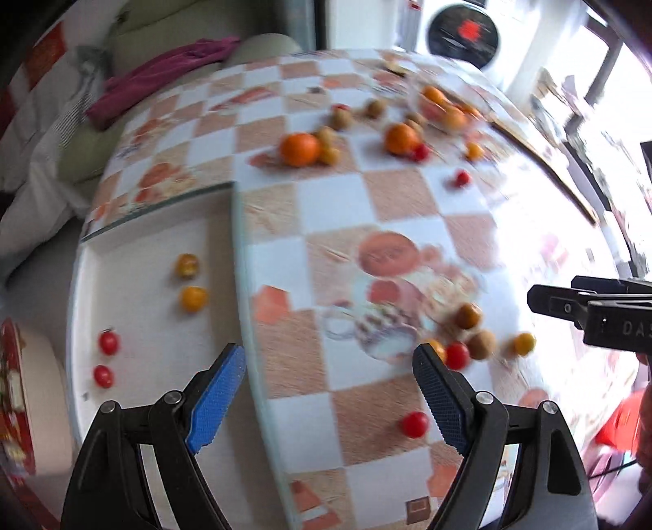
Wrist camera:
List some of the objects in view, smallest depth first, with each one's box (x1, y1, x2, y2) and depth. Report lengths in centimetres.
red cherry tomato: [401, 411, 429, 438]; 14.3 cm
red cherry tomato: [446, 342, 470, 370]; 15.8 cm
yellow cherry tomato: [513, 332, 536, 356]; 16.1 cm
yellow cherry tomato: [428, 339, 447, 364]; 16.3 cm
yellow cherry tomato: [180, 286, 208, 313]; 17.0 cm
white tray: [66, 186, 285, 528]; 17.2 cm
red cherry tomato: [454, 170, 472, 188]; 21.8 cm
red cherry tomato: [412, 143, 431, 163]; 22.9 cm
clear glass bowl: [408, 71, 486, 135]; 23.3 cm
yellow cherry tomato: [467, 142, 484, 162]; 23.6 cm

